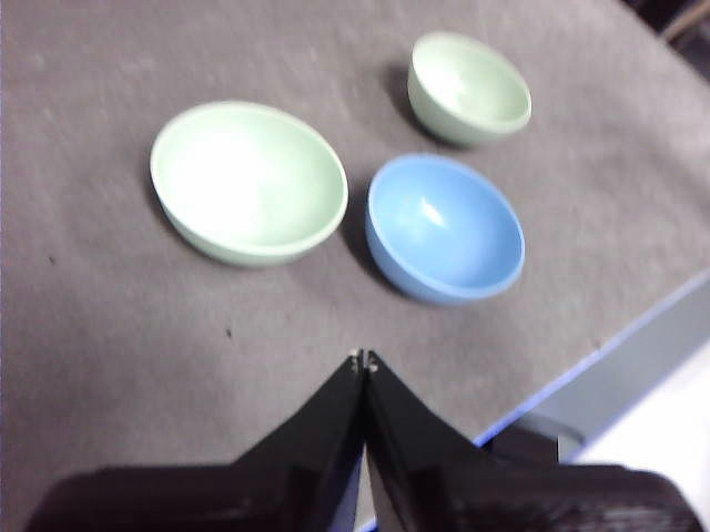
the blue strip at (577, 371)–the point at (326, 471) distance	43.0 centimetres
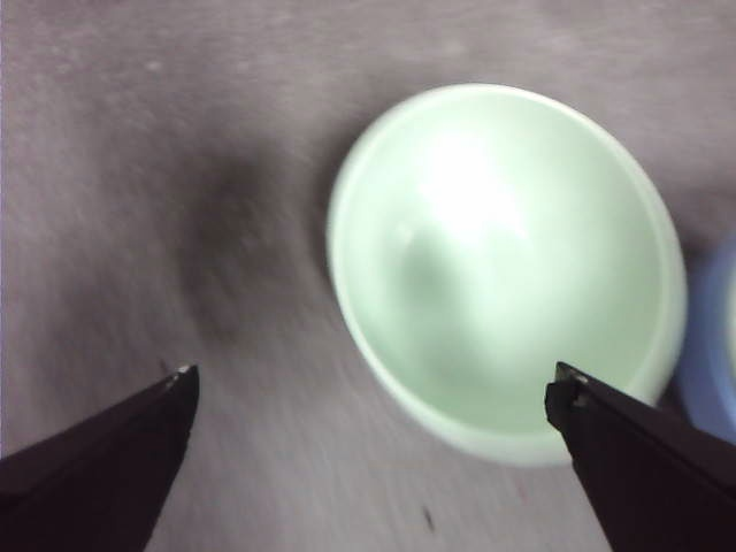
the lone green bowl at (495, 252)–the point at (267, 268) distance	10.9 centimetres
